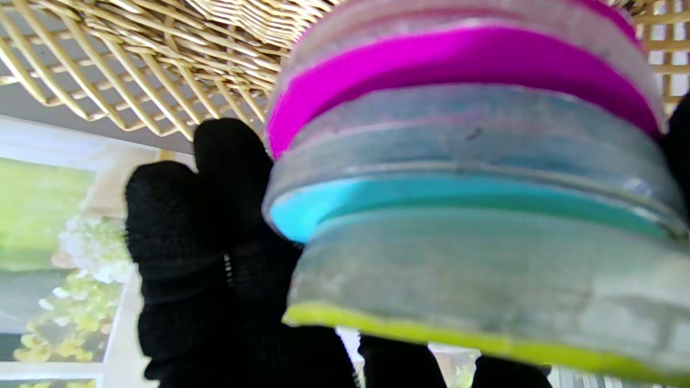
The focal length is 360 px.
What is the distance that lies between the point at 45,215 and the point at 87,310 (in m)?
0.096

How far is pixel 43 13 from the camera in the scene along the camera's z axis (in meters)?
0.165

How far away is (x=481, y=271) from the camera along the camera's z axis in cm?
4.8

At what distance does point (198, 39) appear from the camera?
181mm

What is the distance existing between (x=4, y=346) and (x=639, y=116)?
42.8cm

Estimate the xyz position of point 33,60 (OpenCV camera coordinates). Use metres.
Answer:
(-0.130, -0.056, 0.164)

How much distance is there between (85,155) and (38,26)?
260 mm

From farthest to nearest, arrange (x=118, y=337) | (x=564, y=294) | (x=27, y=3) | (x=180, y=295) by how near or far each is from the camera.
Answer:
1. (x=118, y=337)
2. (x=27, y=3)
3. (x=180, y=295)
4. (x=564, y=294)

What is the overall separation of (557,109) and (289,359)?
0.245ft

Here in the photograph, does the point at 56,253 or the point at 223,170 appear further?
the point at 56,253

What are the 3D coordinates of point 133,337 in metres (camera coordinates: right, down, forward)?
(-0.189, 0.130, 0.339)

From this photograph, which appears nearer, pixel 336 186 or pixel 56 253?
pixel 336 186

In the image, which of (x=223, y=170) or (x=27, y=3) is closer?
(x=223, y=170)

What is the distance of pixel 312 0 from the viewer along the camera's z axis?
0.531 ft

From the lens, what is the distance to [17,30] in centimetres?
16.1

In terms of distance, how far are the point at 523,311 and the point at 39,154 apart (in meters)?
0.454

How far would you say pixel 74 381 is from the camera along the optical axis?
0.313 metres

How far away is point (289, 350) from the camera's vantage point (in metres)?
0.083

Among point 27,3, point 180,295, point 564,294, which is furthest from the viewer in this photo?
point 27,3

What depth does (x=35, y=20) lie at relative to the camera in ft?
0.531

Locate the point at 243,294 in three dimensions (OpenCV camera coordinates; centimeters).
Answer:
(-2.4, 2.5, 9.0)

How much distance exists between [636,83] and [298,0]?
143 millimetres

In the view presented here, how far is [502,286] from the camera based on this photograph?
4.7cm
